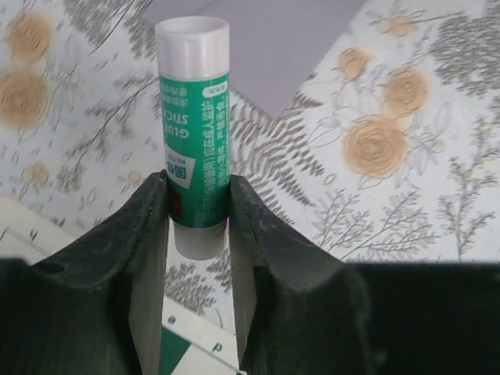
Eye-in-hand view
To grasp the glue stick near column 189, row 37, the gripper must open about 0.017 m.
